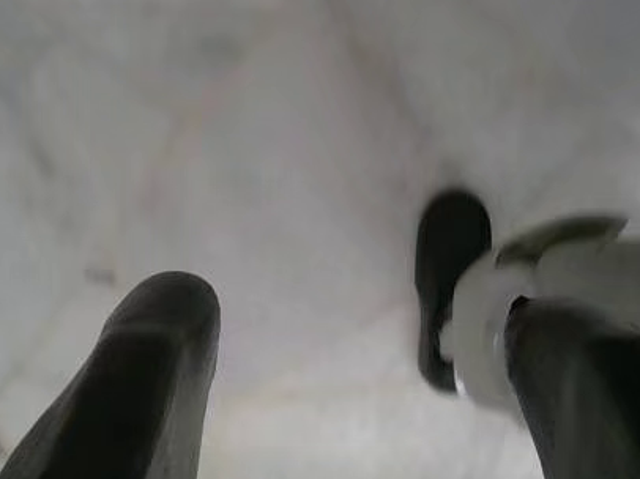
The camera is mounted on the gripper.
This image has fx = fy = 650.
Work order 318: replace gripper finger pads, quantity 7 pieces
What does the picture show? A blurry view past two dark gripper fingers shows a pale, mottled surface with a black rounded object and a whitish object near the right finger.
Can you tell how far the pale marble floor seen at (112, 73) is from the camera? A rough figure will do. approx. 63 centimetres
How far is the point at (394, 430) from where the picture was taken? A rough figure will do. approx. 66 centimetres
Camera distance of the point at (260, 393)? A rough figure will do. approx. 67 centimetres
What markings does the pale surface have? It has faint, blurry streaks and mottling, a bit like marble.
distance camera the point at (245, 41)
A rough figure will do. approx. 62 centimetres
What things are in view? Two dark gripper fingers, a black rounded object, a whitish object, a pale surface
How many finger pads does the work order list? The work order lists 7 finger pads.
